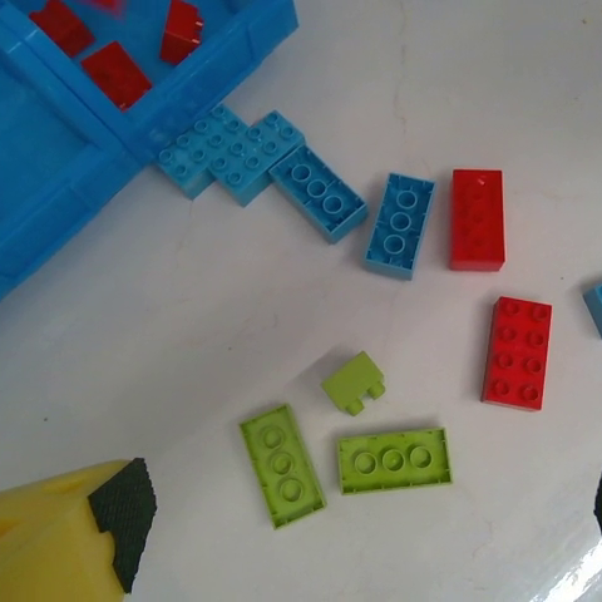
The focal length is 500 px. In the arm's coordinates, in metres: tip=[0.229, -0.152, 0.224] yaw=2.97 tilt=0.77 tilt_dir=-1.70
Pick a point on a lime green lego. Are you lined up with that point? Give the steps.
Lime green lego: pixel (280, 458)
Going straight down, the gripper lands at: (386, 469)
Error right in the picture ≈ -0.062 m
Error up in the picture ≈ 0.007 m
Picture right, in the arm's axes = (cos(yaw), sin(yaw)) = (cos(2.97), sin(2.97)) = (-0.985, 0.171)
Picture up, in the arm's axes = (-sin(yaw), cos(yaw)) = (-0.171, -0.985)
Move = error right × picture right + error up × picture up = -0.062 × (-0.985, 0.171) + 0.007 × (-0.171, -0.985) = (0.060, -0.017) m
New position = tip + move = (0.229, -0.152) + (0.060, -0.017) = (0.289, -0.169) m
Distance to move = √(0.060² + (-0.017)²) = 0.062 m
Lined up (within 0.02 m)? 0.062 ≥ 0.02, so no
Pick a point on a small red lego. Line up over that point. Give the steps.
Small red lego: pixel (184, 24)
Going straight down, the gripper lands at: (386, 469)
Error right in the picture ≈ -0.140 m
Error up in the picture ≈ 0.310 m
Picture right, in the arm's axes = (cos(yaw), sin(yaw)) = (cos(2.97), sin(2.97)) = (-0.985, 0.171)
Picture up, in the arm's axes = (-sin(yaw), cos(yaw)) = (-0.171, -0.985)
Move = error right × picture right + error up × picture up = -0.140 × (-0.985, 0.171) + 0.310 × (-0.171, -0.985) = (0.085, -0.329) m
New position = tip + move = (0.229, -0.152) + (0.085, -0.329) = (0.314, -0.481) m
Distance to move = √(0.085² + (-0.329)²) = 0.340 m
Lined up before moving (within 0.02 m)? 0.340 ≥ 0.02, so no
